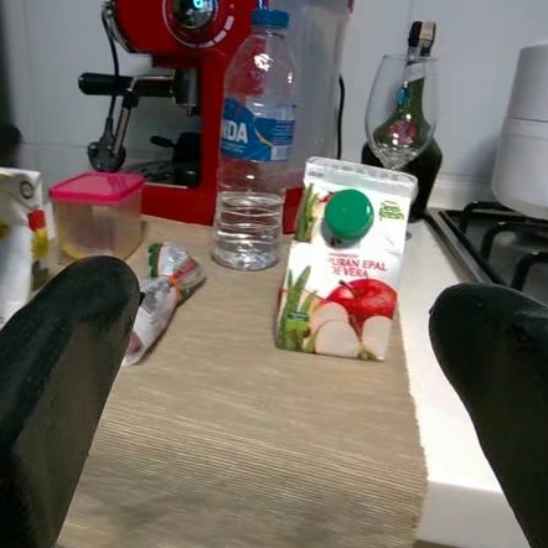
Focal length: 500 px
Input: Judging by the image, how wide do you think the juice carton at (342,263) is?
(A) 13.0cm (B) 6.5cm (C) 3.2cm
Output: B
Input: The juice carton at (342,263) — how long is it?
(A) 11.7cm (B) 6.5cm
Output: A
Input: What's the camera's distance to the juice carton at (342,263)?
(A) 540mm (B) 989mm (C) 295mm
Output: C
